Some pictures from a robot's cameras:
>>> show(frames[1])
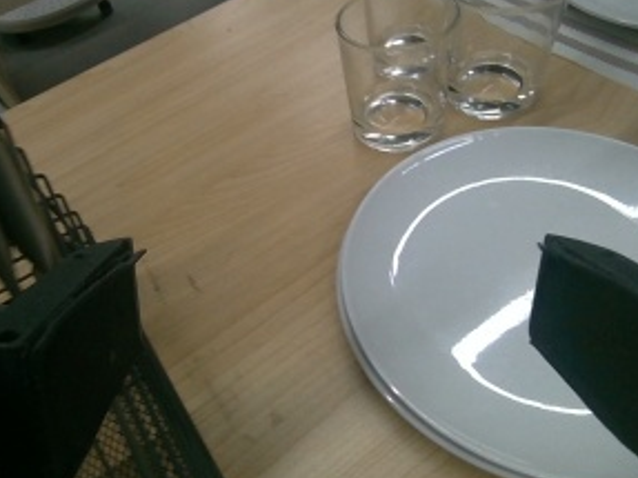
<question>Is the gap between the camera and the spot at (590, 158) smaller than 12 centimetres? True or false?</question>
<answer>False.</answer>
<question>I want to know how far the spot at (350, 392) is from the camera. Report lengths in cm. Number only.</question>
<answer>24</answer>
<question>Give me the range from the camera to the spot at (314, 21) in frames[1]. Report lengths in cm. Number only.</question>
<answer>46</answer>
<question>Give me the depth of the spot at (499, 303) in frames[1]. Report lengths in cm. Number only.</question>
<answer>26</answer>
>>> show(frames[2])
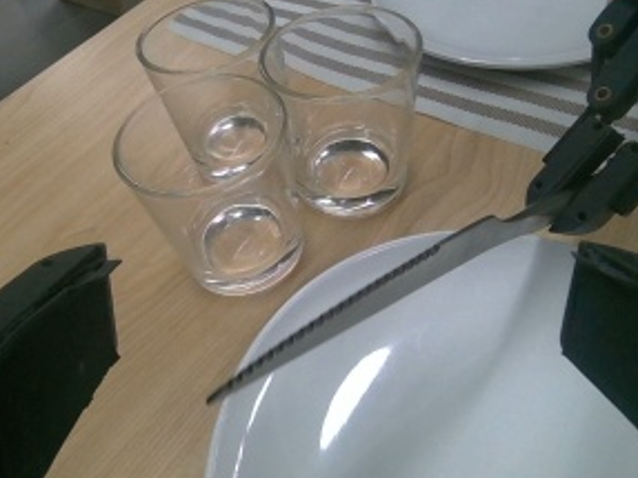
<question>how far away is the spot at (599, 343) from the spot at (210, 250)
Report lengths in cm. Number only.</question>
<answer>15</answer>
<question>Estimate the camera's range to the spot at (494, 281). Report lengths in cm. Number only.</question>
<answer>22</answer>
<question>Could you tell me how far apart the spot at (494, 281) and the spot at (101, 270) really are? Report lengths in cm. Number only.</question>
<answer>18</answer>
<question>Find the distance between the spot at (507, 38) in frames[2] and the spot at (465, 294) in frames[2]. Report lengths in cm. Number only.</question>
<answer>21</answer>
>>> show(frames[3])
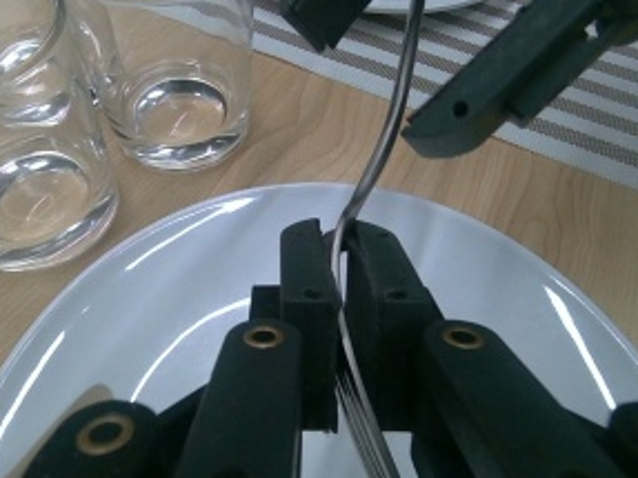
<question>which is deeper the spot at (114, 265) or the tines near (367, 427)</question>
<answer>spot at (114, 265)</answer>
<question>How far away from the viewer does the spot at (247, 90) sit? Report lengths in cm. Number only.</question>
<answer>20</answer>
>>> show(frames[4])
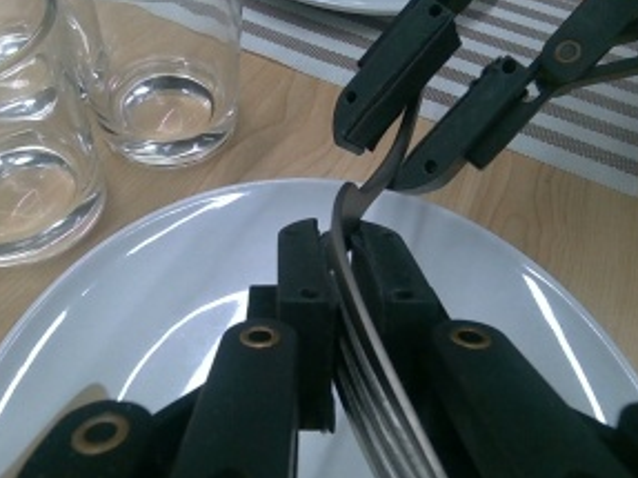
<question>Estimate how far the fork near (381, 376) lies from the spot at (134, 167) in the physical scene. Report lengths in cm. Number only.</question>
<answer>17</answer>
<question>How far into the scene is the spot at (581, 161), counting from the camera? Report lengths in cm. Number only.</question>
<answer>24</answer>
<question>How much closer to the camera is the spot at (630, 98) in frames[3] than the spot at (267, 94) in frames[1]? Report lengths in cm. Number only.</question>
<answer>13</answer>
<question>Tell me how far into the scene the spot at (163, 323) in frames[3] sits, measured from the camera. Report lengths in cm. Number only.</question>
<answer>16</answer>
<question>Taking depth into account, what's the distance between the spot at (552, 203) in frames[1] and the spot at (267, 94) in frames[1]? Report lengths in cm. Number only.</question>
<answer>23</answer>
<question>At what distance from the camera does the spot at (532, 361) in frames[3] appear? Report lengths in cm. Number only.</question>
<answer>16</answer>
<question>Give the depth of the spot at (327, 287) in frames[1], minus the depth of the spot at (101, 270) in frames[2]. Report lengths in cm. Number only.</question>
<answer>20</answer>
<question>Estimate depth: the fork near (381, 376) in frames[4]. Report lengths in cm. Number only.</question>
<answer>7</answer>
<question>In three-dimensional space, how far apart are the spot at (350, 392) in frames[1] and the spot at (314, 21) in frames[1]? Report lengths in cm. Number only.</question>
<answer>36</answer>
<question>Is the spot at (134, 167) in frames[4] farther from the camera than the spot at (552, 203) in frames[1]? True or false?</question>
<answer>False.</answer>
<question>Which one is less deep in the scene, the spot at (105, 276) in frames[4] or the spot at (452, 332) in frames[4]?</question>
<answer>spot at (452, 332) in frames[4]</answer>
